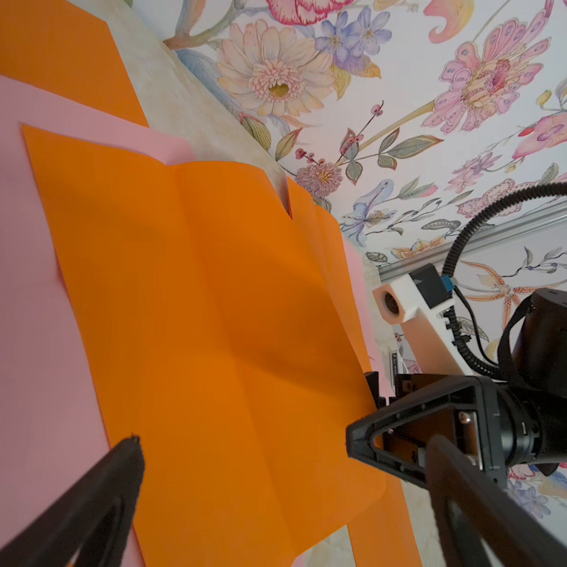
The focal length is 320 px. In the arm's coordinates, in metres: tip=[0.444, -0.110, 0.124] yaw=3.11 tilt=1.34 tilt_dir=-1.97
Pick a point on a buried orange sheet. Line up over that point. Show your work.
Buried orange sheet: pixel (225, 363)
Going straight down, the gripper lands at: (83, 485)
Offset right in the picture ≈ 0.076 m
Offset up in the picture ≈ 0.081 m
Picture right, in the arm's axes = (cos(yaw), sin(yaw)) = (cos(3.11), sin(3.11)) = (-1.000, 0.032)
Picture up, in the arm's axes = (-sin(yaw), cos(yaw)) = (-0.032, -1.000)
Move = offset right × picture right + offset up × picture up = 0.076 × (-1.000, 0.032) + 0.081 × (-0.032, -1.000) = (-0.079, -0.079) m
Target = tip + move = (0.444, -0.110) + (-0.079, -0.079) = (0.365, -0.189) m
Length of the move = √((-0.079)² + (-0.079)²) = 0.112 m
Lined up before the move (within 0.02 m)? 0.112 ≥ 0.02, so no
